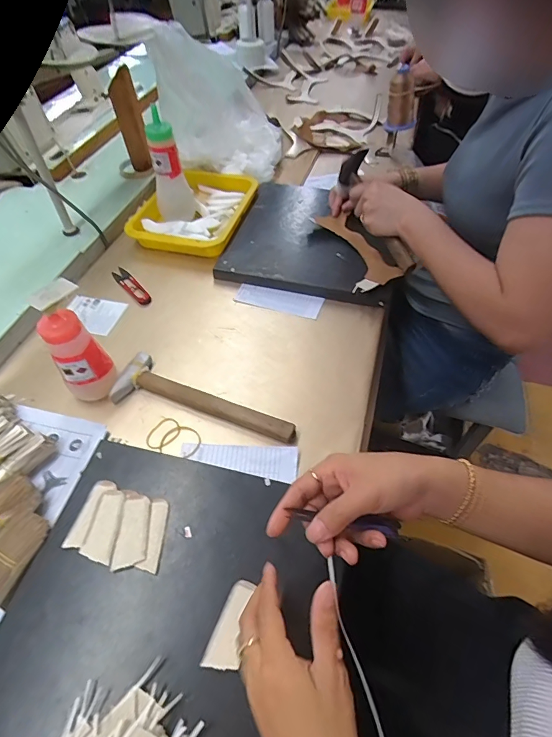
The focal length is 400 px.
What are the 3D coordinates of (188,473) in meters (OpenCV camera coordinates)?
(-0.100, 0.120, 0.454)

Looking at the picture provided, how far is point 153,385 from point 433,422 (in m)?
0.847

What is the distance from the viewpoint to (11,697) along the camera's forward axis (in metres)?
0.339

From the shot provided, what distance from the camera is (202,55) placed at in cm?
76.6

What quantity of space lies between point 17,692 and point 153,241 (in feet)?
2.058

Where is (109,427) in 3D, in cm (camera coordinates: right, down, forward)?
(-21.6, 7.6, 51.5)

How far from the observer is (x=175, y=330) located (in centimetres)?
62.4

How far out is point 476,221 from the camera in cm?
54.9

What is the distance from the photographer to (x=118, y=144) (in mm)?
894

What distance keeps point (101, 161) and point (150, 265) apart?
37.0cm

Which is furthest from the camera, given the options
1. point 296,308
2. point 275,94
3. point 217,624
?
point 275,94

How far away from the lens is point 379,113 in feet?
3.321

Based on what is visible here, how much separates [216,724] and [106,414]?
13.93 inches

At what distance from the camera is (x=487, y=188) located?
506mm

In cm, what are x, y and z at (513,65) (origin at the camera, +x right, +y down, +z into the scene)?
(24.7, -31.5, 41.2)

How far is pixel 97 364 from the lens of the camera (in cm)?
50.0

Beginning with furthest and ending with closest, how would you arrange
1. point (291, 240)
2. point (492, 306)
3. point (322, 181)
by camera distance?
point (322, 181) → point (291, 240) → point (492, 306)

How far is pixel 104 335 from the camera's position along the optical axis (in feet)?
2.003

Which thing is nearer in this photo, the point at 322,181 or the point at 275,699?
the point at 275,699

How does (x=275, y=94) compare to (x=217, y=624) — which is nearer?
(x=217, y=624)

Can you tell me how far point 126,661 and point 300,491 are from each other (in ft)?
0.713

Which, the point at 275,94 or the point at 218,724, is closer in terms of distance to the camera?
the point at 218,724

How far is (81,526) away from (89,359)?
19.4cm
